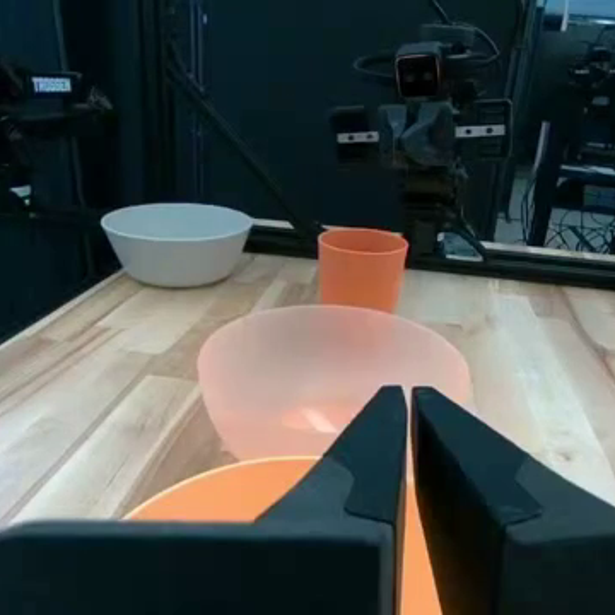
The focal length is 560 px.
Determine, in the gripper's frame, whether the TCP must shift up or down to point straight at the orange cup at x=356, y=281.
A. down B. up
A
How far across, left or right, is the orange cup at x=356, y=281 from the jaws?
Left 0.009 m.
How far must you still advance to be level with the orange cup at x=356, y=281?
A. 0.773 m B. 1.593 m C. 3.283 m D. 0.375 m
D
